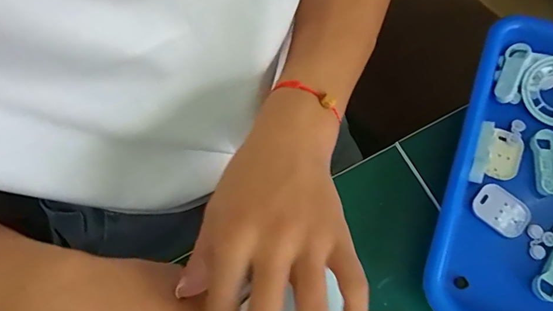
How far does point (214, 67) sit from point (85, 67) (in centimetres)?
7.7

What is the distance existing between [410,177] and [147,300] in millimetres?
213

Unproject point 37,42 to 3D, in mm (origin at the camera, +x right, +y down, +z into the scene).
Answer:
(-121, -57, 213)

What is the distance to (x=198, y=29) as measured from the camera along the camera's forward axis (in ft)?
0.830

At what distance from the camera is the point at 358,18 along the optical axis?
0.974ft

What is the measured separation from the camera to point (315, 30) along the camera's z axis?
0.917ft

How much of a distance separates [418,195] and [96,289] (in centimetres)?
23.4

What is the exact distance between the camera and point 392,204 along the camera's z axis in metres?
0.325

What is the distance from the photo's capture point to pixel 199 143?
305 mm

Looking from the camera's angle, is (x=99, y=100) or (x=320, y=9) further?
(x=320, y=9)

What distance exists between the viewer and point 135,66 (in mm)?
252

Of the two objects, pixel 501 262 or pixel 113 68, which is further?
pixel 501 262

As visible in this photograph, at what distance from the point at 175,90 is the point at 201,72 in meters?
0.022

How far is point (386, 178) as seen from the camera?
0.331 m

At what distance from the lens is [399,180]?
326mm

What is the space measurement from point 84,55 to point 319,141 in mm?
140

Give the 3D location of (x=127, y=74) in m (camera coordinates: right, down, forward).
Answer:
(-0.090, -0.049, 0.253)

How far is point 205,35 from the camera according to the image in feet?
0.845

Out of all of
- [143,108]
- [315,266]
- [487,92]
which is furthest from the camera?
[487,92]

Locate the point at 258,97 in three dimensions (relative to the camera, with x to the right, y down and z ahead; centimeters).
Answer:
(-1.3, -4.1, 29.5)

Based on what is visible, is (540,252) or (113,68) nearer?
(113,68)

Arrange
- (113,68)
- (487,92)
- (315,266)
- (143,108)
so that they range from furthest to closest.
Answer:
(487,92) > (143,108) > (113,68) > (315,266)

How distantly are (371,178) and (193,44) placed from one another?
175 millimetres
